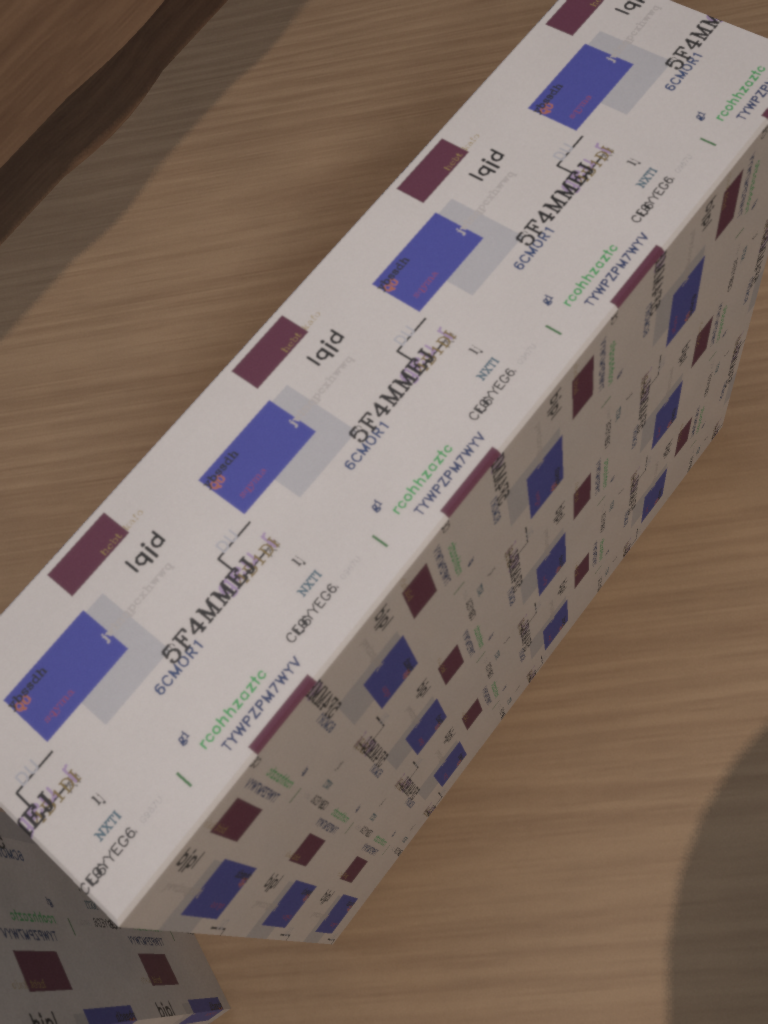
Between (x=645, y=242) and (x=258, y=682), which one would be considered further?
(x=645, y=242)

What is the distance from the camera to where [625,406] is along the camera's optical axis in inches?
9.47

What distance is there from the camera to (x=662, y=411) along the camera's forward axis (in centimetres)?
27.3

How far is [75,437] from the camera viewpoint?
40.4cm

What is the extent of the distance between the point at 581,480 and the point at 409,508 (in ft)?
0.238

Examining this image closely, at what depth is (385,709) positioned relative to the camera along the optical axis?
0.220 meters

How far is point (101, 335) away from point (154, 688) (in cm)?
27.2

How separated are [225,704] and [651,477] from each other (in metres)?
0.175

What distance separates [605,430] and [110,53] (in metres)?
0.162

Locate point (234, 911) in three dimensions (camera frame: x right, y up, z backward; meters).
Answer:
(-0.031, -0.083, -0.213)

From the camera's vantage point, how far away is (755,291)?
283 mm

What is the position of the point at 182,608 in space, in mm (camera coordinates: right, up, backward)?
(-37, -18, -187)

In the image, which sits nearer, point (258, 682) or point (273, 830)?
point (258, 682)

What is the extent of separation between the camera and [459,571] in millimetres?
208

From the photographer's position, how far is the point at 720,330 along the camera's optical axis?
10.84 inches

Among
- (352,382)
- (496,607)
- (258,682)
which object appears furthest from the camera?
(496,607)

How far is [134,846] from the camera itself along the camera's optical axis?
0.171 meters

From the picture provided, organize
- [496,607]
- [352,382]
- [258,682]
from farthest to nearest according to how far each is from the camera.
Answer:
[496,607] → [352,382] → [258,682]

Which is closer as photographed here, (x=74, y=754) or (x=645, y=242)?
(x=74, y=754)

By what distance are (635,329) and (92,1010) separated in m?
0.188

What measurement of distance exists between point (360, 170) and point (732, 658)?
0.249 metres

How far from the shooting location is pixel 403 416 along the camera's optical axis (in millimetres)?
195

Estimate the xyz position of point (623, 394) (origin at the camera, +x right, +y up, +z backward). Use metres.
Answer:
(0.054, 0.027, -0.233)
